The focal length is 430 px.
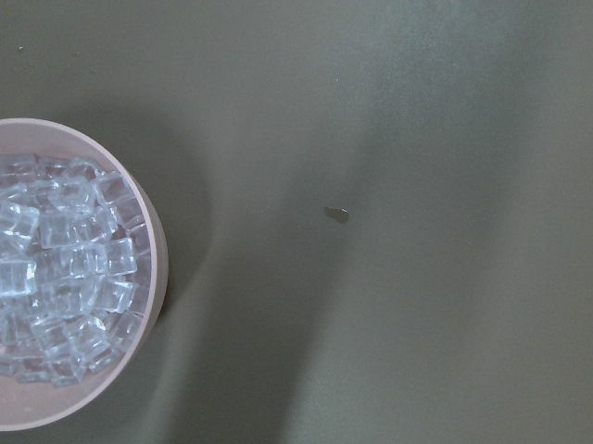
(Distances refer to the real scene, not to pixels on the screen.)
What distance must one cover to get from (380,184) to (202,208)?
0.501 ft

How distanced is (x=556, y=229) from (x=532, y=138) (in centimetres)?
7.7

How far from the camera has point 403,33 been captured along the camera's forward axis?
368 mm

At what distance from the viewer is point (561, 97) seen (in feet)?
1.16

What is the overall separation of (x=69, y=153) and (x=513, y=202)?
13.70 inches

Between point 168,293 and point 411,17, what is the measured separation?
0.32 metres

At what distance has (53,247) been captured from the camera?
0.31 m

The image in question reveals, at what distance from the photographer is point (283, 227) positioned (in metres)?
0.36

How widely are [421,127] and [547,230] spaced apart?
0.430 ft

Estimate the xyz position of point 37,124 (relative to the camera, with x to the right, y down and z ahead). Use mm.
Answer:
(-173, -64, 284)

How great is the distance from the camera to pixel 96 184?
315 millimetres

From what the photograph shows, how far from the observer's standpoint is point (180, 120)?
0.38 meters

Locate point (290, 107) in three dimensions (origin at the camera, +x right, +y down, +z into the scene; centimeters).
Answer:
(-0.6, -9.8, 37.0)

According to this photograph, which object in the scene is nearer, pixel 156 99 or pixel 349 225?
pixel 349 225

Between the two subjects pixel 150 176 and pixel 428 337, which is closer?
pixel 428 337

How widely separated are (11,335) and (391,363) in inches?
11.35

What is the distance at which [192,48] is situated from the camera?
38.2 cm

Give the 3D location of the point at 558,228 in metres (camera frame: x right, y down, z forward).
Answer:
(0.209, 0.006, 0.344)

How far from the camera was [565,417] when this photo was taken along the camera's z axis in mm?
330

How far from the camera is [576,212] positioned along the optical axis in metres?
0.34
